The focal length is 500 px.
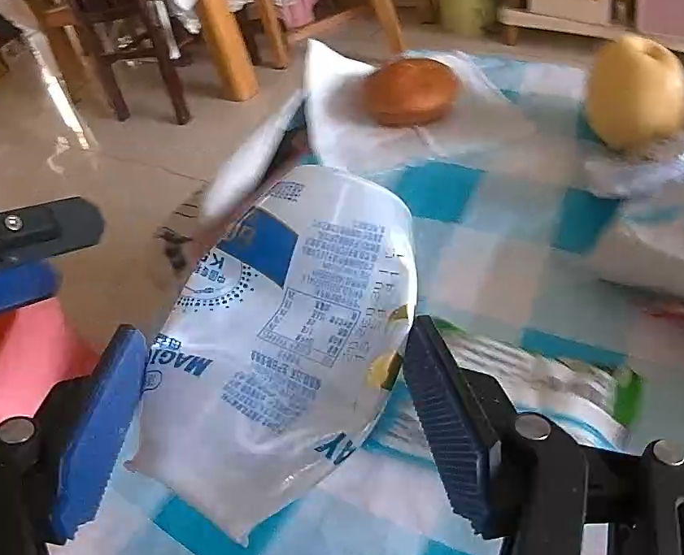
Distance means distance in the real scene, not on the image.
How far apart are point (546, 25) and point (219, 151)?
3.235 ft

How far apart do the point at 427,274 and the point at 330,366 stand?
0.554 feet

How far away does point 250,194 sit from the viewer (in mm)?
367

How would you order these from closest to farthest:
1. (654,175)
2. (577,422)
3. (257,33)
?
(577,422) → (654,175) → (257,33)

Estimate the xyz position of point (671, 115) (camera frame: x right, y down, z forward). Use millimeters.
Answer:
(218, -93, 260)

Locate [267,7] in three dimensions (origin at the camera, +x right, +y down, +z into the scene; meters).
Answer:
(-0.214, -0.820, 1.349)

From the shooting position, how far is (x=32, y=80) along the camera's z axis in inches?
85.65

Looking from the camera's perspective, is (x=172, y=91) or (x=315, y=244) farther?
(x=172, y=91)

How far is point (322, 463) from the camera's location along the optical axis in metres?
0.11

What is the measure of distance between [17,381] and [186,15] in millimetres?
1260

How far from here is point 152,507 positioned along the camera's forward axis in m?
0.21

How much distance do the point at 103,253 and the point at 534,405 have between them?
1094mm

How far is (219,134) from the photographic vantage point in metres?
1.29

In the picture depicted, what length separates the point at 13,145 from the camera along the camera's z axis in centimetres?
167.2

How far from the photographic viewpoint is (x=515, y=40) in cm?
129.4

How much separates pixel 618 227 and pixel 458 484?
204 millimetres

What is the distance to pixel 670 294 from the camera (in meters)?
0.20

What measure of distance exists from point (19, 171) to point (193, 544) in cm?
177.2

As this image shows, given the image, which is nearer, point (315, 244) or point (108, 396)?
point (108, 396)

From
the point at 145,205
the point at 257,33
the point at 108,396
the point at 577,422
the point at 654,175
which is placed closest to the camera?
the point at 108,396

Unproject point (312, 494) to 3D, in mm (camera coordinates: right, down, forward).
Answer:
(-10, 95, 203)

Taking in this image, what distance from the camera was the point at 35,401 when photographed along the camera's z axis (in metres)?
0.24

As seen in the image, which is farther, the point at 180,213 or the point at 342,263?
the point at 180,213
